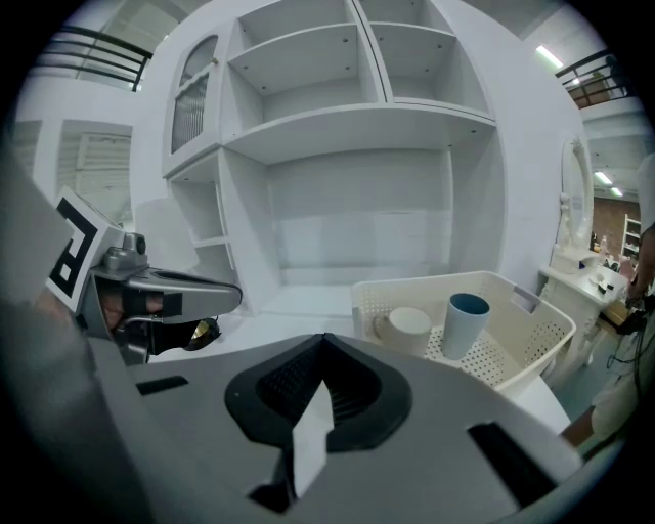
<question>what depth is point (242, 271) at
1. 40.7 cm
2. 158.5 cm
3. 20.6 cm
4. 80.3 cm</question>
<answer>1</answer>
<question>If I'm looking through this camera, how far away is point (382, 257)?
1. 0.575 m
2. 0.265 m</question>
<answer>1</answer>
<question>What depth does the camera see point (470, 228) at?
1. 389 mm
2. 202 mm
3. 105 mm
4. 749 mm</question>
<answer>1</answer>
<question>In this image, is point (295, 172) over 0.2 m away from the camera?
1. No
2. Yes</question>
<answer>2</answer>
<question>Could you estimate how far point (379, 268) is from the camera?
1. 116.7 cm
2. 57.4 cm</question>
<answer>2</answer>
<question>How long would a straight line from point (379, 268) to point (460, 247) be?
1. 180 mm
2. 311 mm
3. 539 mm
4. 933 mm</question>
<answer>2</answer>
